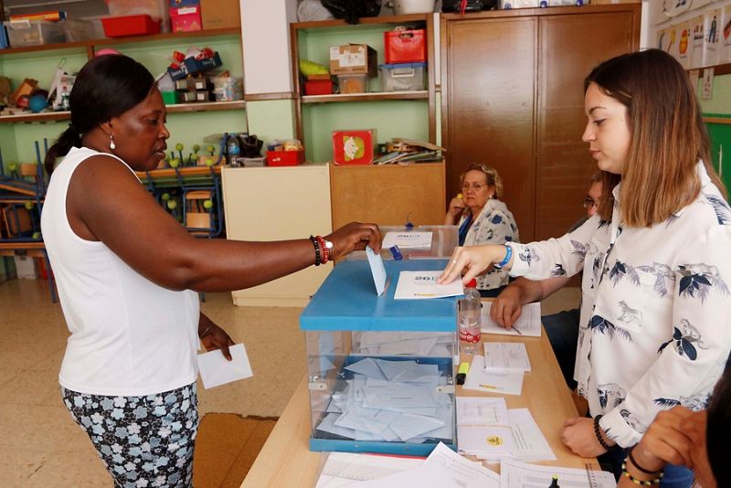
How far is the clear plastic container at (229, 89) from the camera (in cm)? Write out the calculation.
Edge pixels: (213, 89), (243, 89)
Actual size ≈ 23.3 cm
Apparent size = 243 - 213 = 30 px
Focal length ≈ 590 px
Depth = focal length * actual size / apparent size = 590 * 23.3 / 30 = 458.2 cm
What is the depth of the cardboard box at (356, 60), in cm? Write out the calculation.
Edge pixels: (329, 59), (377, 60)
Actual size ≈ 34.7 cm
Apparent size = sqrt((377 - 329)^2 + (60 - 59)^2) = 48 px
Depth = focal length * actual size / apparent size = 590 * 34.7 / 48 = 426.5 cm
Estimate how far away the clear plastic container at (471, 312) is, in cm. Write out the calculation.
Edge pixels: (471, 279), (471, 354)
Actual size ≈ 23.0 cm
Apparent size = 354 - 279 = 75 px
Depth = focal length * actual size / apparent size = 590 * 23.0 / 75 = 180.9 cm
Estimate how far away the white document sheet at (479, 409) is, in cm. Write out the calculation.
Edge pixels: (455, 411), (507, 411)
Actual size ≈ 12.2 cm
Apparent size = 507 - 455 = 52 px
Depth = focal length * actual size / apparent size = 590 * 12.2 / 52 = 138.4 cm
